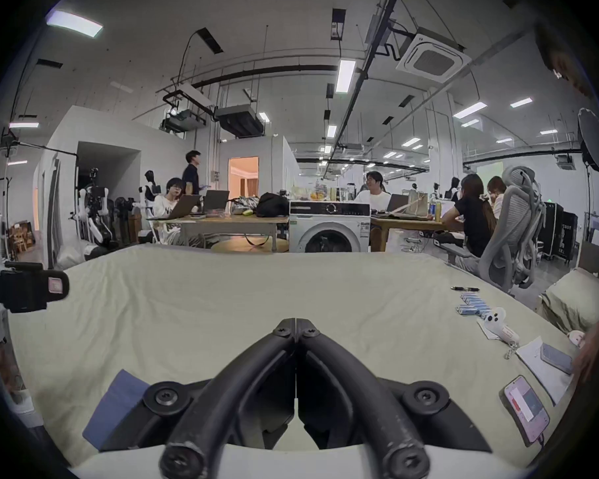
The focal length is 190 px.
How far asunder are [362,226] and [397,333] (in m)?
1.016

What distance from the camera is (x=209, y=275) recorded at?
0.652 metres

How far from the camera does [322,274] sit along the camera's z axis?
27.77 inches

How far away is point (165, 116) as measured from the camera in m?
3.916

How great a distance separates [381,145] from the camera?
7.475 metres

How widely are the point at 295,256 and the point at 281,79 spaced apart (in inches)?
264.98

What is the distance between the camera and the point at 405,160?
7155 mm

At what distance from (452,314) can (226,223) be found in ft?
4.128

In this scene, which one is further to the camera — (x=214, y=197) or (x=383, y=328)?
(x=214, y=197)

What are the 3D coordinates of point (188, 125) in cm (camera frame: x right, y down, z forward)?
(-347.7, -360.2, 453.8)

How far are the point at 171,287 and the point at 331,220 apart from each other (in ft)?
3.452

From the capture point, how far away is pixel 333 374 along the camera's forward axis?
2.49 inches

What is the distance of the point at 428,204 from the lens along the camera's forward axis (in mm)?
1326

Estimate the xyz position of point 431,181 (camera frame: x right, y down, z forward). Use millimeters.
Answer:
(4560, -1980, 5246)

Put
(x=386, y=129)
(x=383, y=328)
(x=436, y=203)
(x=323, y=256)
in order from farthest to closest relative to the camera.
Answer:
(x=386, y=129), (x=436, y=203), (x=323, y=256), (x=383, y=328)

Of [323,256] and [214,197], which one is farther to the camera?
[214,197]

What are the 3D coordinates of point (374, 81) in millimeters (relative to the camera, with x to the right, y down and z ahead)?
(2559, -5299, 4490)

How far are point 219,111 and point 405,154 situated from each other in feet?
24.565

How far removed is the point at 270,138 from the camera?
5.744 meters

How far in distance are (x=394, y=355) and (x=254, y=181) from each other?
6891 mm

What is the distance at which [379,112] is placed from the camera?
6763mm

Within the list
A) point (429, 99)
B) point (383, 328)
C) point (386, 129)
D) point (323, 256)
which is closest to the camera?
point (383, 328)
